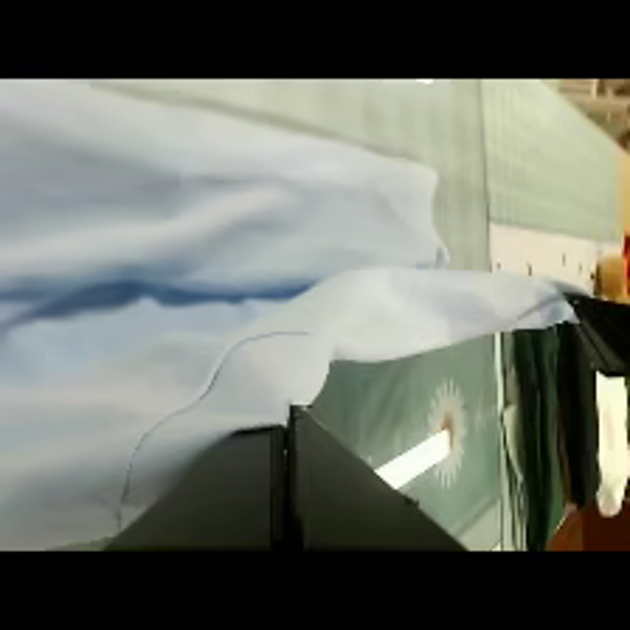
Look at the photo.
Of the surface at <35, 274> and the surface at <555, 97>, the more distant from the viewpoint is the surface at <555, 97>.
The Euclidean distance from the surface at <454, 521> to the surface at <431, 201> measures 368 mm.
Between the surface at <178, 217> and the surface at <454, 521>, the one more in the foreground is the surface at <178, 217>.
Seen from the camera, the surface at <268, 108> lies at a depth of 493 mm.
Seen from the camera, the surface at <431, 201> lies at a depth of 738 mm.
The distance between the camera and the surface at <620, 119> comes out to 4296 mm.
